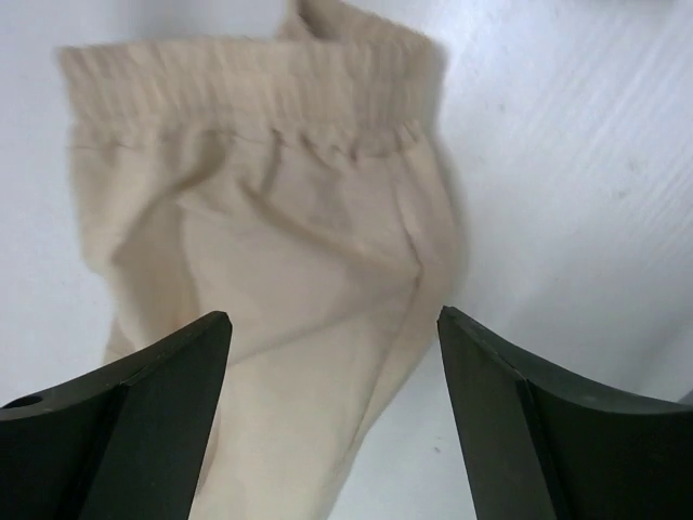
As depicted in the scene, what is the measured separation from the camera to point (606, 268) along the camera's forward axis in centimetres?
20.2

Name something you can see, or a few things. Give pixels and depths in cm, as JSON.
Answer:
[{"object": "elastic waistband", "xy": [260, 92], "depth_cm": 21.3}]

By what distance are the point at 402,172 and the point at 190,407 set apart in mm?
153

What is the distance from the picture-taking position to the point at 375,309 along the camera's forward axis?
0.791 ft

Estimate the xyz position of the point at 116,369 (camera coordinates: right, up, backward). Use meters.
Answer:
(-0.050, -0.023, -0.092)

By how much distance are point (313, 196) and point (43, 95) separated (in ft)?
0.82

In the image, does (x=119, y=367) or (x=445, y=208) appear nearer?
(x=119, y=367)

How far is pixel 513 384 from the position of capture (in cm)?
8.2

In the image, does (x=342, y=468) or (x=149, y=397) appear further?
(x=342, y=468)

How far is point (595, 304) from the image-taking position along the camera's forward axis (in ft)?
0.69

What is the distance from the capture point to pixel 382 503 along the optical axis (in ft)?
1.06

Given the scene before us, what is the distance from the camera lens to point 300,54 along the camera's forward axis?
0.655ft

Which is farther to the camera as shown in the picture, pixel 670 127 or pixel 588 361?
pixel 588 361

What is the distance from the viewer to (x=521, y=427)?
0.08m

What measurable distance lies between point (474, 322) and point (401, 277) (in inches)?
4.17

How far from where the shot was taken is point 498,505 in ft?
0.30

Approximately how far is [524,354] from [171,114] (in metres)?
0.21

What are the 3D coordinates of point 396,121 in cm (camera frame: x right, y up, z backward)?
(2.4, 7.0, -21.2)
